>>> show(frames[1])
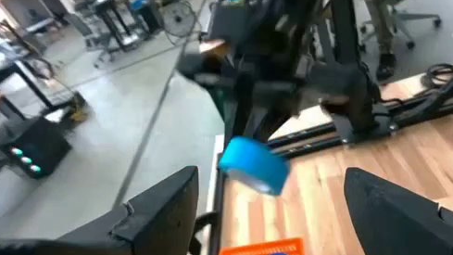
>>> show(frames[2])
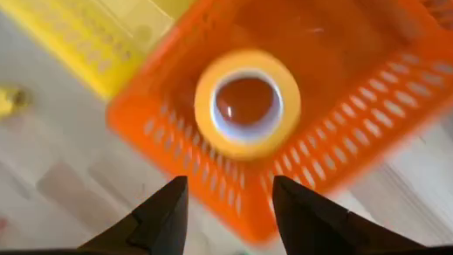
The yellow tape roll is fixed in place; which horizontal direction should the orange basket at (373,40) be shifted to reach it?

left

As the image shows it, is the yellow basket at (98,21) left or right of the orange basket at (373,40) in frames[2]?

left

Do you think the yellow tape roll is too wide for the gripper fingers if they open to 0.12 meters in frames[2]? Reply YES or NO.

NO

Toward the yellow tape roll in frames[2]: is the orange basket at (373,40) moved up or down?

down

